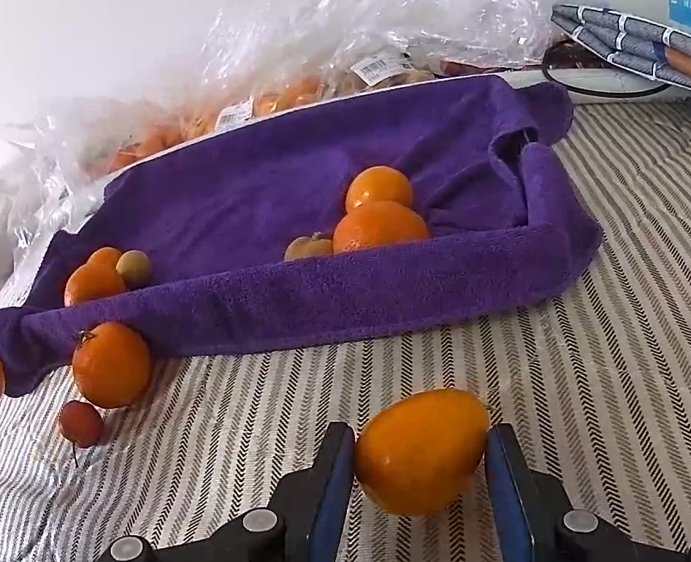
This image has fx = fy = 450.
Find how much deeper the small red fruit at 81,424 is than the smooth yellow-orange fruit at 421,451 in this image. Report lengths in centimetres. 8.1 centimetres.
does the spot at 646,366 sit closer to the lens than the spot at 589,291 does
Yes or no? Yes.
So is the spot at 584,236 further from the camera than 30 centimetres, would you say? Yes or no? No.
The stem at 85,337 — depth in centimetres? 19.5 centimetres.
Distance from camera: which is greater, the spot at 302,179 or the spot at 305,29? The spot at 305,29.
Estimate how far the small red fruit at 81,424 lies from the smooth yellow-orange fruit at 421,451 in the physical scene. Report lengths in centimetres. 17.1 centimetres.
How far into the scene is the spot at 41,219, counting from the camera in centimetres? 38.7 centimetres.
